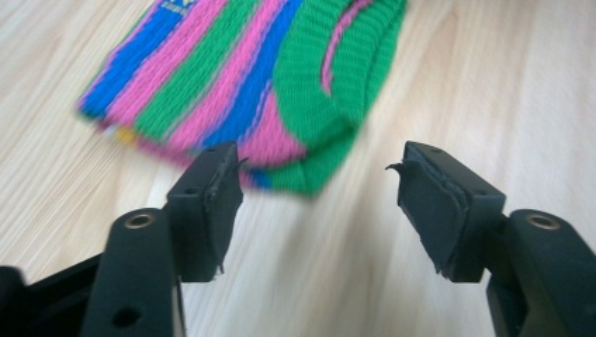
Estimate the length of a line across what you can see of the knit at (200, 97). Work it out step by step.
Physical span ≈ 15.9 cm
Edges: (82, 97), (374, 97)
Span in the image = 374 - 82 = 292 px
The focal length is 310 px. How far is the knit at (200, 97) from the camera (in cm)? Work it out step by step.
Distance from the camera = focal length * physical span / span in the image = 310 * 15.9 / 292 = 16.9 cm
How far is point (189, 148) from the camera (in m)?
0.150
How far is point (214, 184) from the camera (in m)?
0.083
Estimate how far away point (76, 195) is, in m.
0.154
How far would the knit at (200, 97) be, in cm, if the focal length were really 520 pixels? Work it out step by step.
Distance from the camera = focal length * physical span / span in the image = 520 * 15.9 / 292 = 28.3 cm
